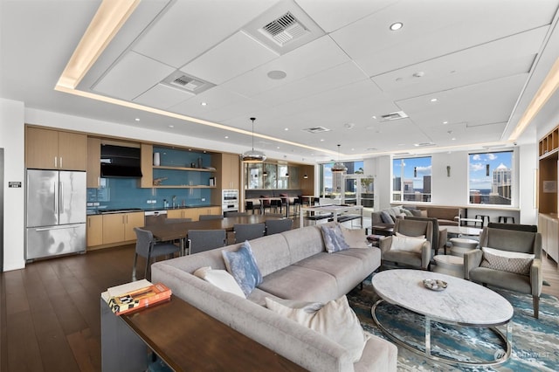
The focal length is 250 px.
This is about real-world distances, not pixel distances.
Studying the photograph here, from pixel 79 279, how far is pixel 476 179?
11.7m

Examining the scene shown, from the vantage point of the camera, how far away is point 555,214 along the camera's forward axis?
5.30 meters

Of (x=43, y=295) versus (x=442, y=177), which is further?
(x=442, y=177)

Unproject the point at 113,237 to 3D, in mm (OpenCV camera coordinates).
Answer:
(-3862, 1206, 5820)

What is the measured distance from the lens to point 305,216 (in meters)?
11.5

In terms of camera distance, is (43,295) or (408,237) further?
(408,237)

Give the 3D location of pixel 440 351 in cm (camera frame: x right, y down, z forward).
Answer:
(142, 146, 221)

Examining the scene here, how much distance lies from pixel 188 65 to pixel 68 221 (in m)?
4.32

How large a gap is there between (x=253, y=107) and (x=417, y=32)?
2923 mm

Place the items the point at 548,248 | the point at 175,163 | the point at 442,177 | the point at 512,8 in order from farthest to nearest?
the point at 442,177, the point at 175,163, the point at 548,248, the point at 512,8

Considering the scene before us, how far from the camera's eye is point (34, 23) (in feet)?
7.61

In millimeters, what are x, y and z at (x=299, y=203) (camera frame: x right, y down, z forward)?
(903, 783, 11523)

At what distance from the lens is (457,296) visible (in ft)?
7.86

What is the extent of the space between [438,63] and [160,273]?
365 centimetres

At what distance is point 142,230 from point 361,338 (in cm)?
337

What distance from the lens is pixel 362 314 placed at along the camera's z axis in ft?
9.21

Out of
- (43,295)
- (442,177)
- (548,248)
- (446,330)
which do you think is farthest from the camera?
(442,177)

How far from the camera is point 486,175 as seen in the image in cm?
903

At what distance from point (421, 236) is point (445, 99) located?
2.35 metres

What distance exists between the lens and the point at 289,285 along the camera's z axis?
254 centimetres

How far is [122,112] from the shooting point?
4.83m

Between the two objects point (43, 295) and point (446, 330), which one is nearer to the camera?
point (446, 330)

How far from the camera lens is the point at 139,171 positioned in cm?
646
